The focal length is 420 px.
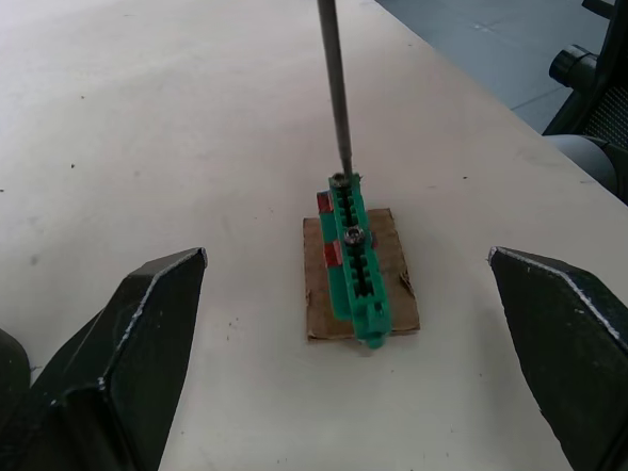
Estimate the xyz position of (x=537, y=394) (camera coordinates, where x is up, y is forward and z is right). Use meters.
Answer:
(-0.031, 0.082, 0.044)

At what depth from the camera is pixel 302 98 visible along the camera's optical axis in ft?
0.56

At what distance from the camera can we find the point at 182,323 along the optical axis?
0.09 meters

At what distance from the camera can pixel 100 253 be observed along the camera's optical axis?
0.13 m

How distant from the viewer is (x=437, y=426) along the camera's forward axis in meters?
0.09

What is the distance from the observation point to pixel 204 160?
15.3 centimetres

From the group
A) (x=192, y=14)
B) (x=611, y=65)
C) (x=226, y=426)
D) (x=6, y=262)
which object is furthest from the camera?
(x=611, y=65)

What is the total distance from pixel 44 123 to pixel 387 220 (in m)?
0.15

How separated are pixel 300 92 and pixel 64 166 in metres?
0.10

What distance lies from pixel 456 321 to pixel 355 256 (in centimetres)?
3.0

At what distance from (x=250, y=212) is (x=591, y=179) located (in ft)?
0.35

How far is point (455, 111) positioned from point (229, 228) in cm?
9.4

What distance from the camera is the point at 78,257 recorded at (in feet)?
0.42

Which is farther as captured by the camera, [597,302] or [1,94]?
[1,94]

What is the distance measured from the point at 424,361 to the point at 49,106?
192mm

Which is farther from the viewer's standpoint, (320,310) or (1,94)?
(1,94)

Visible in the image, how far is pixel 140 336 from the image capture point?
0.217 ft

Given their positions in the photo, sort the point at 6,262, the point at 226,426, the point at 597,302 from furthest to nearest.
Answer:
the point at 6,262 > the point at 226,426 > the point at 597,302

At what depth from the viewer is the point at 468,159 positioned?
13.9cm

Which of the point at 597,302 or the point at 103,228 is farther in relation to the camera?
the point at 103,228

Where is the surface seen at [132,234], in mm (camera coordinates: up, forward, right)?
(0, 133, -58)

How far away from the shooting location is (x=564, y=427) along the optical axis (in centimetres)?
7.3

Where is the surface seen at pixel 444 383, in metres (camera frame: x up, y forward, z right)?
(-0.033, 0.095, 0.029)
